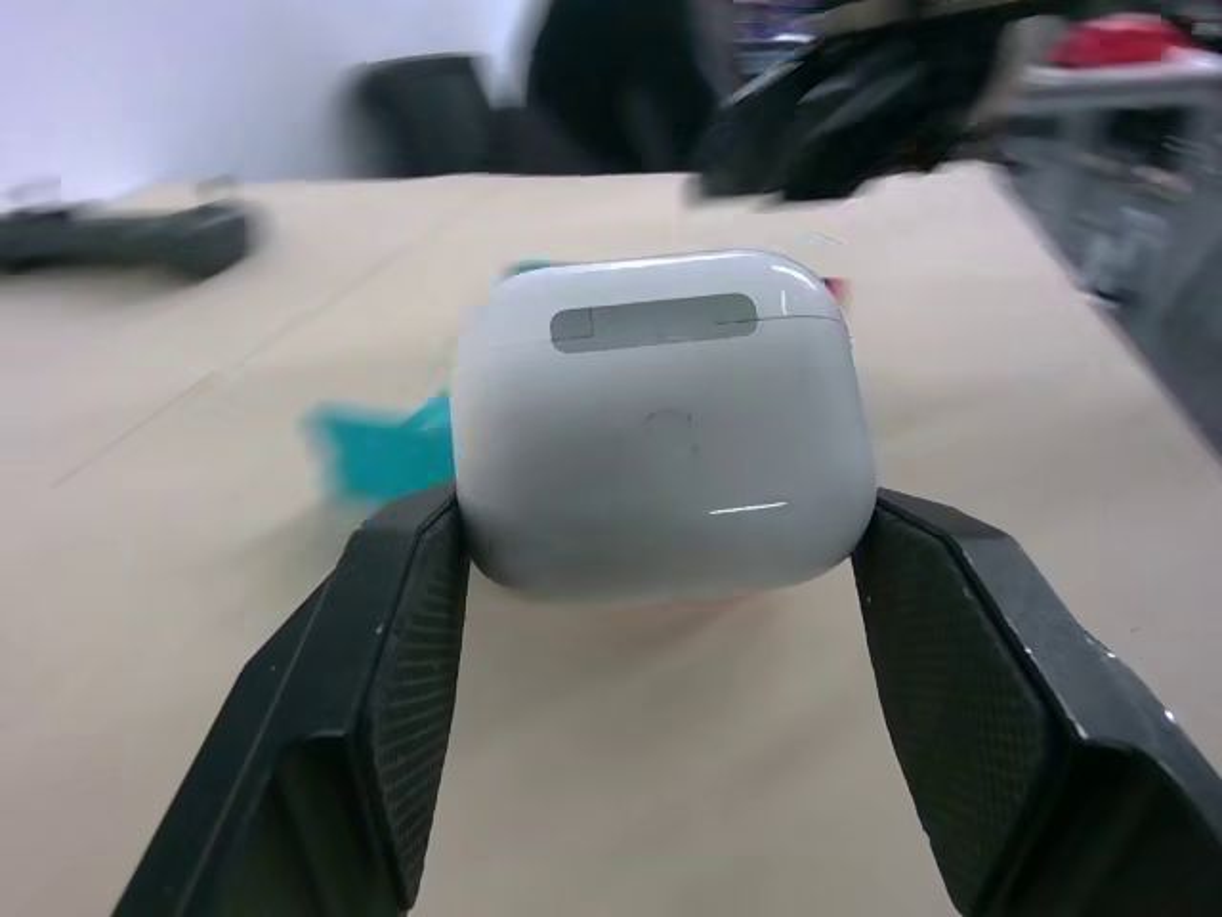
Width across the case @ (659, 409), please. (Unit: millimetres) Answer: Roughly 50 mm.
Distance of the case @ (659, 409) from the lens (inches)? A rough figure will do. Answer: Roughly 3 in.
